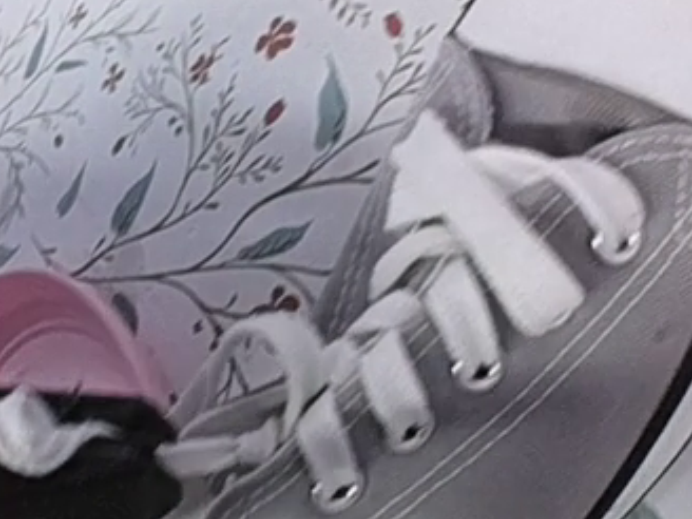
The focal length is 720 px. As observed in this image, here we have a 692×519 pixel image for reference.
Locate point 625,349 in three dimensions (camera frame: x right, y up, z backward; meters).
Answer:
(0.050, -0.016, -0.121)

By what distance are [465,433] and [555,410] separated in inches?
0.66

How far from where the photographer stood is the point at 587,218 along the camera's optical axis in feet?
0.389

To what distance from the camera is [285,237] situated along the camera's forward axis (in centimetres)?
21.9

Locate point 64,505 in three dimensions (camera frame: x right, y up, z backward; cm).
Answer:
(-3.8, -3.4, -8.9)

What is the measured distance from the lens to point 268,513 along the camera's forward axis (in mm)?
120

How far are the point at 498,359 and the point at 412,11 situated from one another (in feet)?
0.419

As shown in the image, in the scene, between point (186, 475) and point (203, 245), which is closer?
point (186, 475)

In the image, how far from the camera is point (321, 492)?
0.120m

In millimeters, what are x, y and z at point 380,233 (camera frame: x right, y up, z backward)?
(7, 5, -144)

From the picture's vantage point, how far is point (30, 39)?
1.155 feet

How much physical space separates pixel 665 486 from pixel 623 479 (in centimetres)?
2.6

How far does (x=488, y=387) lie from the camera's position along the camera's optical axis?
12.2 cm

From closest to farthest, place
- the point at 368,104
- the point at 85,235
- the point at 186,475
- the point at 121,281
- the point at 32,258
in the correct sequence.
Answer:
the point at 186,475
the point at 368,104
the point at 121,281
the point at 85,235
the point at 32,258

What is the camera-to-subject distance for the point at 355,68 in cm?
21.7

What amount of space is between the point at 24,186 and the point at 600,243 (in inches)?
11.21

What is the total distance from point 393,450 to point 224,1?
19.9cm

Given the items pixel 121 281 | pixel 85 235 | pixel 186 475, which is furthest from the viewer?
pixel 85 235

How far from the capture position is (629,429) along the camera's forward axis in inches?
4.84

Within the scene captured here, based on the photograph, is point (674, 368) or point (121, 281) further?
point (121, 281)

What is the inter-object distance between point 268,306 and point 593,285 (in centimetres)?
11.7

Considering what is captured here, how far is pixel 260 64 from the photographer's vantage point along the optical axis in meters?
0.241
